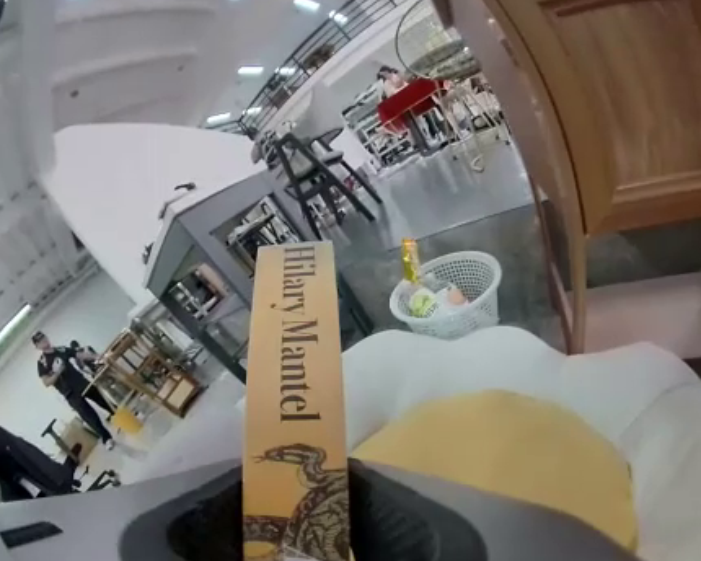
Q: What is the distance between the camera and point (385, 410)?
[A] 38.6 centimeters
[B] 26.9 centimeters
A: A
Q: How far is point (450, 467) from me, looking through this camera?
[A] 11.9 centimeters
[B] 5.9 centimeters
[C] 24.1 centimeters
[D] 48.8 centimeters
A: C
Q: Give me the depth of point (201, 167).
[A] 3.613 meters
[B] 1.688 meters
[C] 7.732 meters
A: A
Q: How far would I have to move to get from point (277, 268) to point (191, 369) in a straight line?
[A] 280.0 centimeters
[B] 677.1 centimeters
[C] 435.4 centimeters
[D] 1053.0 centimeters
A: A
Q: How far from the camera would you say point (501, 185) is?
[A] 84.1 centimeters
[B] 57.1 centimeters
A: A
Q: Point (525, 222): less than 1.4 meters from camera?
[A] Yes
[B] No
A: A
